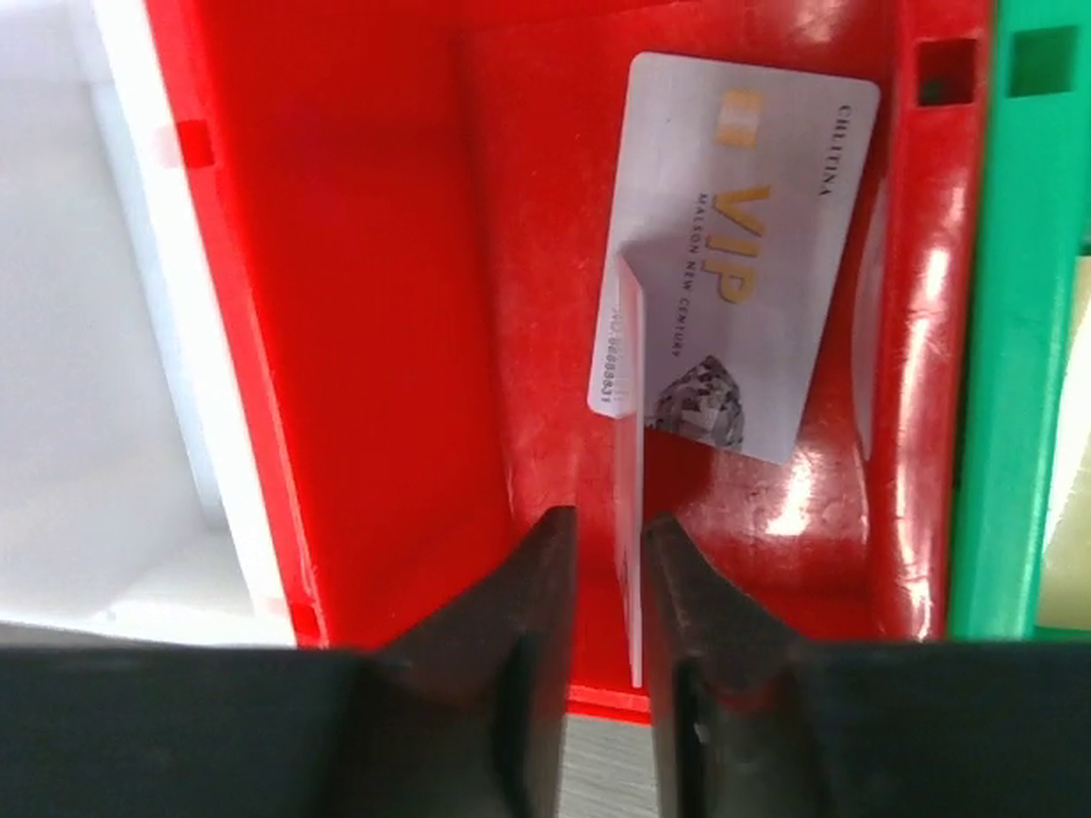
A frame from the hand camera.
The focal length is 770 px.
In this picture, how far from the camera is the pale credit card near (747, 136) (mm)? 163mm, roughly.
What's the grasp width for the pale credit card near (747, 136) (mm)? About 52mm, judging by the image.
I need the length of the pale credit card near (747, 136). Give it in mm. 84mm end to end.
